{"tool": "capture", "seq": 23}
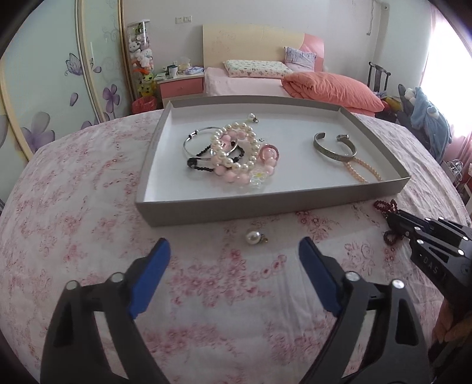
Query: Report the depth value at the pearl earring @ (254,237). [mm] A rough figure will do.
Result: roughly 142 mm
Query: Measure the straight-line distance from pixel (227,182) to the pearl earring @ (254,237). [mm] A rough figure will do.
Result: roughly 68 mm
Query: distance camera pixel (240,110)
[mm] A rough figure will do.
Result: roughly 282 mm
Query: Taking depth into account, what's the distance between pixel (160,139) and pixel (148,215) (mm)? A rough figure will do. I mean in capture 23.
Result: roughly 112 mm
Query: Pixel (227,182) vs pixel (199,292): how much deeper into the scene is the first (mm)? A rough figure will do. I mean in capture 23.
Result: roughly 68 mm
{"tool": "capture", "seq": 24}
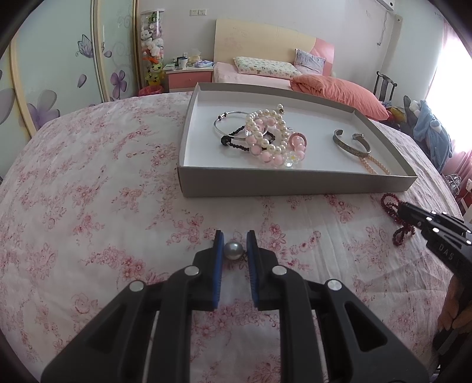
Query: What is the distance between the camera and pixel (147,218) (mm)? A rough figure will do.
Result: roughly 134 mm
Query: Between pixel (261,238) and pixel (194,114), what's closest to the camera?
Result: pixel (261,238)
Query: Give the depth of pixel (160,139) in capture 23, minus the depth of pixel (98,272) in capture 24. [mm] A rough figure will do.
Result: 108 mm
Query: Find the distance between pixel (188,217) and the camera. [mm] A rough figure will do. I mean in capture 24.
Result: roughly 140 mm
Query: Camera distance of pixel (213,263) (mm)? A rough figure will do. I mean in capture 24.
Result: roughly 81 mm
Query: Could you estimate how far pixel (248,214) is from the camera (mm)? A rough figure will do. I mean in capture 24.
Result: roughly 148 mm
